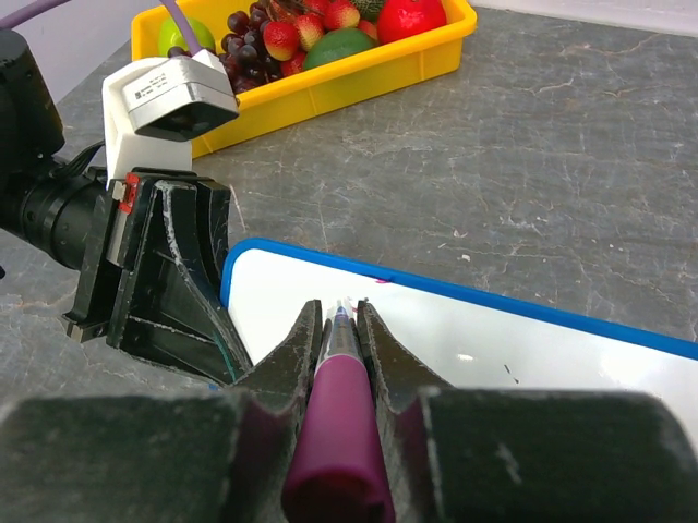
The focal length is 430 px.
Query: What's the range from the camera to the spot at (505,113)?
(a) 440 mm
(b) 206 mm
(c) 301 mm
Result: (a) 440 mm
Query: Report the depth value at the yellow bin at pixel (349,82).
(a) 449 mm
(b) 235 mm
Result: (a) 449 mm
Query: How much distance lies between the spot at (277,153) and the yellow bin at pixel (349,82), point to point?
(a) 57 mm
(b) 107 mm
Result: (b) 107 mm
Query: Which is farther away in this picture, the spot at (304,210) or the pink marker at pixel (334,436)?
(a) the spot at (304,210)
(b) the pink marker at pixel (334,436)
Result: (a) the spot at (304,210)
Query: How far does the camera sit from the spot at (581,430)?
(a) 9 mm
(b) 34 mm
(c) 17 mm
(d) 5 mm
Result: (b) 34 mm
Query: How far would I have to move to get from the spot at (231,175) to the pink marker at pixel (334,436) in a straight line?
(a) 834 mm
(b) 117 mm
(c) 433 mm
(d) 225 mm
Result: (c) 433 mm
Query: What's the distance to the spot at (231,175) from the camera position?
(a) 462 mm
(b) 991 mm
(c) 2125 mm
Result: (a) 462 mm
